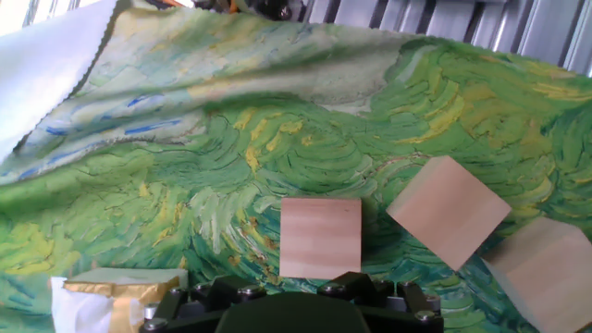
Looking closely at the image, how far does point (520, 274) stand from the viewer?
0.963 feet

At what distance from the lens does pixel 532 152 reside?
1.145 ft

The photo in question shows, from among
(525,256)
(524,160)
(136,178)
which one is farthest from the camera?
(136,178)

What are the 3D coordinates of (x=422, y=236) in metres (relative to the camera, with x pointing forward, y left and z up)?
(0.301, -0.089, -0.053)

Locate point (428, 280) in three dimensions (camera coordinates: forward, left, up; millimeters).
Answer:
(354, -110, -100)

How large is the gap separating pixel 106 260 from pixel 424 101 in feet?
1.05

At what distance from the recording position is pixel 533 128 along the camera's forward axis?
1.145 ft

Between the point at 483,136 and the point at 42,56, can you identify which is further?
the point at 42,56

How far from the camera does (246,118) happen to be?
0.38 m

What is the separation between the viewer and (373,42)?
36.1 cm

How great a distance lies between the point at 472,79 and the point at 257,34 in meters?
0.19

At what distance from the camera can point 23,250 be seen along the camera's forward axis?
39.7 centimetres

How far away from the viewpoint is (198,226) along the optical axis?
1.241 feet

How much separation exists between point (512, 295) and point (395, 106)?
174 millimetres

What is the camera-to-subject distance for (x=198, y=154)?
37.8 cm

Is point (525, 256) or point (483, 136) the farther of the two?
point (483, 136)

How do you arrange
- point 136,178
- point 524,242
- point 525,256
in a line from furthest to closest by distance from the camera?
1. point 136,178
2. point 524,242
3. point 525,256

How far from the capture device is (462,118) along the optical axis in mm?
355

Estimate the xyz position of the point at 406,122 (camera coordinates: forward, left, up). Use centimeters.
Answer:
(36.0, -9.3, 3.4)

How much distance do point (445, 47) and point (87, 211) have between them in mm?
352

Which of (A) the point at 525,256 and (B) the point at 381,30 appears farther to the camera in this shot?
(B) the point at 381,30

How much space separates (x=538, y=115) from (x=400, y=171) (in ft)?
0.40

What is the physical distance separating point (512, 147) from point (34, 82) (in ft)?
1.42
